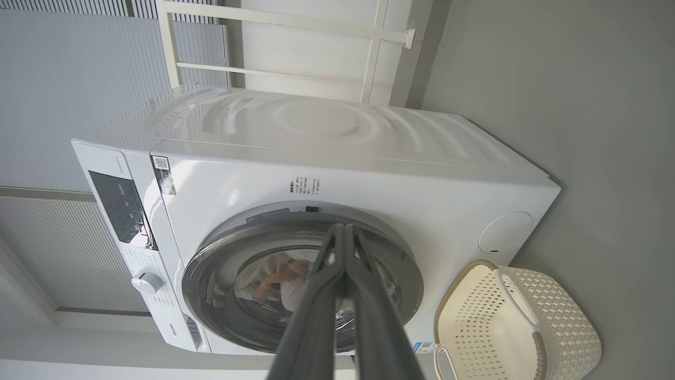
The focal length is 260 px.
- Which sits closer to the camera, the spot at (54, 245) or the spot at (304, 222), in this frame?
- the spot at (304, 222)
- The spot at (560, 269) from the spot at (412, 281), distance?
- 10 inches
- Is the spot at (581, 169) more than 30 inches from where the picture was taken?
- no
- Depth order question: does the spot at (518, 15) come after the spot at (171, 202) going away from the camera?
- yes
